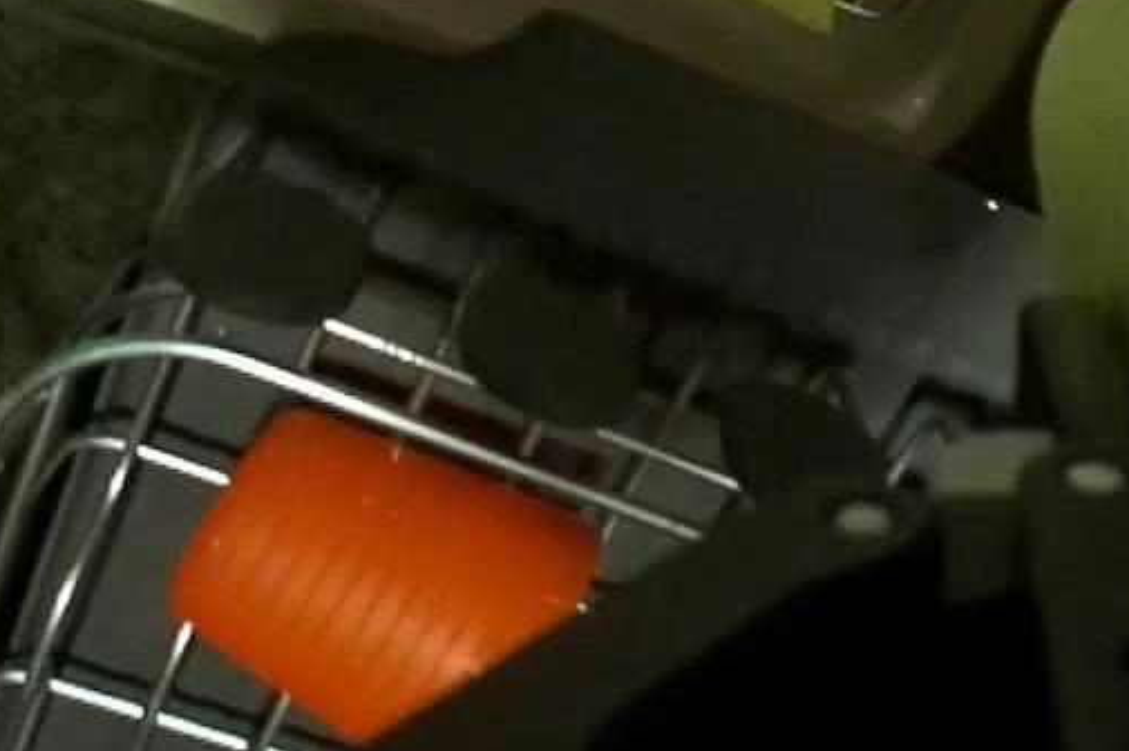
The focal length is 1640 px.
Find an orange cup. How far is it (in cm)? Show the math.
Location: (378, 568)
Opposite edges: (302, 703), (453, 463)
Span in the image = √((453 - 302)² + (703 - 463)²) = 284 px
Real span ≈ 6.6 cm
Depth = focal length × real span / span in the image = 1640 × 6.6 / 284 = 38.1 cm
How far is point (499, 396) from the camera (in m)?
0.335
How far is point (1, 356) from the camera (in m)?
0.471
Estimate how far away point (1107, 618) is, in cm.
10.2
